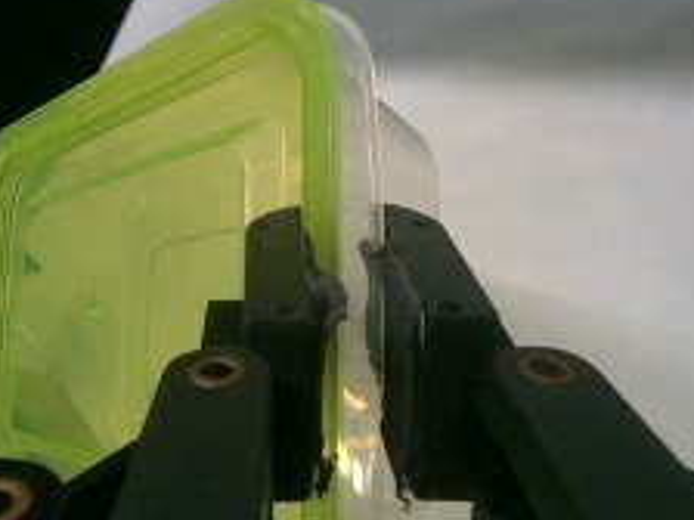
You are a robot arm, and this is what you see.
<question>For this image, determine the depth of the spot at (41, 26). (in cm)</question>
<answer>approx. 99.5 cm</answer>
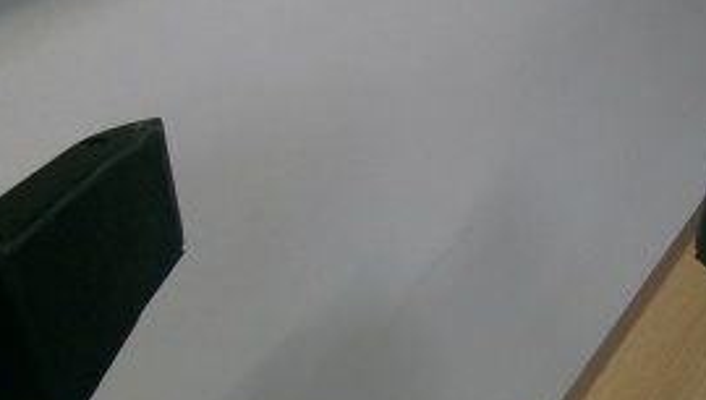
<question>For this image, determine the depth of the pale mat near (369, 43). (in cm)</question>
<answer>approx. 19.7 cm</answer>
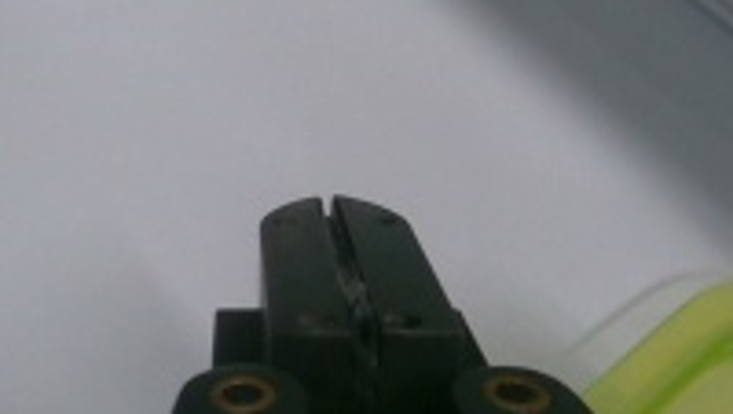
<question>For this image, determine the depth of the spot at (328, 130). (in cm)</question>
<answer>approx. 18.3 cm</answer>
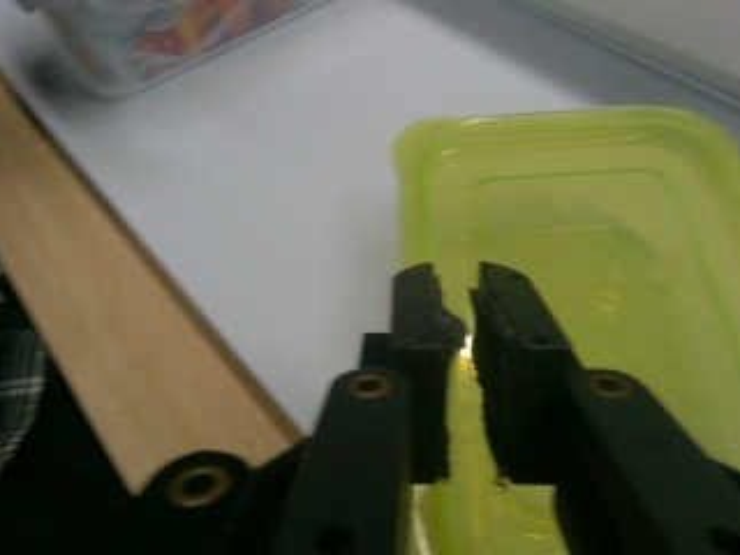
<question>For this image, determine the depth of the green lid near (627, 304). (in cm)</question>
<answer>approx. 17.2 cm</answer>
